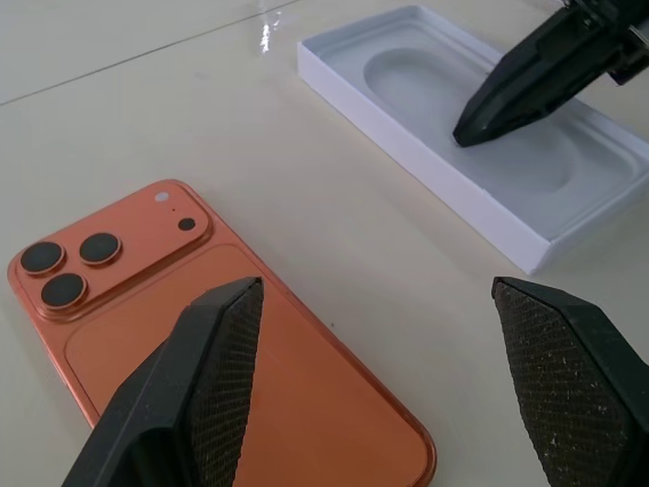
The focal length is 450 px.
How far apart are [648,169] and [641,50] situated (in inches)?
2.38

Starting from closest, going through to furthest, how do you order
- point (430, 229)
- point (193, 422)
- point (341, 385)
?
point (193, 422) → point (341, 385) → point (430, 229)

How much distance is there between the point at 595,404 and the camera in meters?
0.063

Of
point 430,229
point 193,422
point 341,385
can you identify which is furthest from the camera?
point 430,229

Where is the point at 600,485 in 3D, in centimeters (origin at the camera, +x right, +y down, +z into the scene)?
(3.9, 3.5, 6.2)

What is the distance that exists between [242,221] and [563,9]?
0.541 ft

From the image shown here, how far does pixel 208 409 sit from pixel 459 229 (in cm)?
16.4

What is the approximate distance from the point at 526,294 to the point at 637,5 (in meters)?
0.148

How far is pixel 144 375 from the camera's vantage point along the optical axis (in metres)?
0.066

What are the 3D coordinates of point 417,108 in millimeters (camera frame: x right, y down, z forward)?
(52, -75, 249)

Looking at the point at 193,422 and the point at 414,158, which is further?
the point at 414,158

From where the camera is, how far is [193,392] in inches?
2.45

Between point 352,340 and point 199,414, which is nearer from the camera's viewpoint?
point 199,414

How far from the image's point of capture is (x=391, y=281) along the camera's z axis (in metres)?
0.187

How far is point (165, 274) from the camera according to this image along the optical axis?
177 millimetres

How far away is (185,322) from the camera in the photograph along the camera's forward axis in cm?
7.5

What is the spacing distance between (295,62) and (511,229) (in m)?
0.179

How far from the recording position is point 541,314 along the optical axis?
81 mm

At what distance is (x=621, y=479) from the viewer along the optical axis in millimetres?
59

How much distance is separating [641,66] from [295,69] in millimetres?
185

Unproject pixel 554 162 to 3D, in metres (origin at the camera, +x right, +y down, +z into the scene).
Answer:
(0.115, -0.040, 0.221)

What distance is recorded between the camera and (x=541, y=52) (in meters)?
0.190

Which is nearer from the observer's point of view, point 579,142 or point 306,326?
point 306,326
